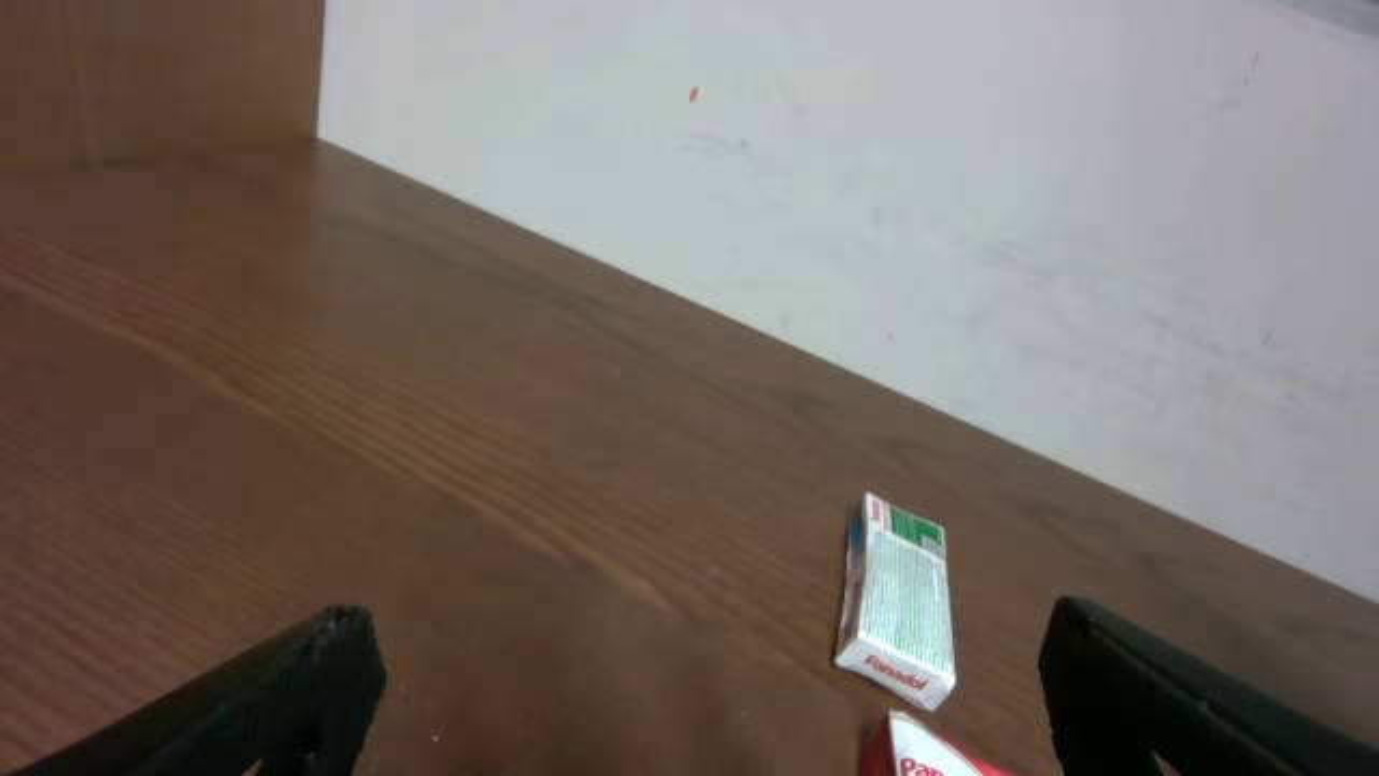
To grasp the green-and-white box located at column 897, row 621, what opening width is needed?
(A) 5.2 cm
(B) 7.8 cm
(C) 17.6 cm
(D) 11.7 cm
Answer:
A
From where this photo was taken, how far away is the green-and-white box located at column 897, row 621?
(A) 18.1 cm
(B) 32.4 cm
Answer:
B
